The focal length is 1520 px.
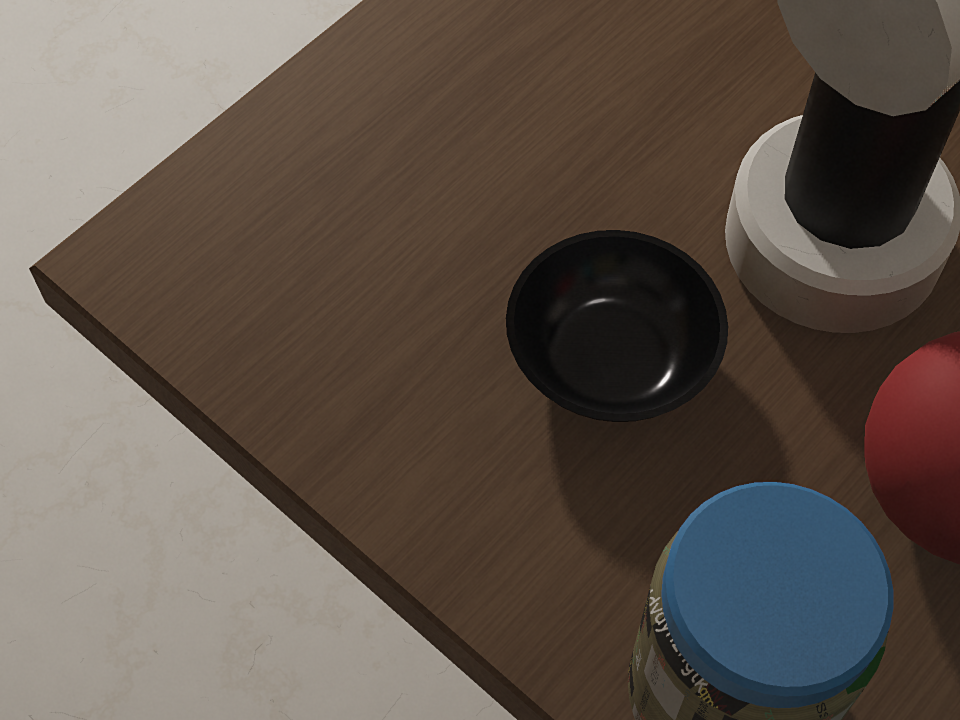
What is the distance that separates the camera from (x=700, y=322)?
0.568 m

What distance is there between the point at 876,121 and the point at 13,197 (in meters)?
1.087

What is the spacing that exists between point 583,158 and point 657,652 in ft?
0.810

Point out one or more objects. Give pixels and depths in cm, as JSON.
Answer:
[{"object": "jar", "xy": [762, 611], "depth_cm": 42.0}]

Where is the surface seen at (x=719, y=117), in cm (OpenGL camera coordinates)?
(10.0, 10.1, -63.3)

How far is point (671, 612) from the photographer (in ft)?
1.385

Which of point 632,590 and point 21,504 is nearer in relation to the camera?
point 632,590

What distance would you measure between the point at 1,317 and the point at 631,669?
995mm

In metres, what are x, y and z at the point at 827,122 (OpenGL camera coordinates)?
(0.117, 0.080, -0.514)

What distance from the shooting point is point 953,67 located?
17.29 inches

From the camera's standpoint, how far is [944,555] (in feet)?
1.666

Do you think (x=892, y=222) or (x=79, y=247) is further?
(x=79, y=247)

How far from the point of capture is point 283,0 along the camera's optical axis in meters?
1.541

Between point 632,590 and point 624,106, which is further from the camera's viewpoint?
point 624,106

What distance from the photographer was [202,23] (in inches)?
60.11

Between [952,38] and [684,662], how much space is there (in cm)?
19.2

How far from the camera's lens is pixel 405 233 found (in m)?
0.605

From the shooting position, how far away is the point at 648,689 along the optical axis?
46.8 cm
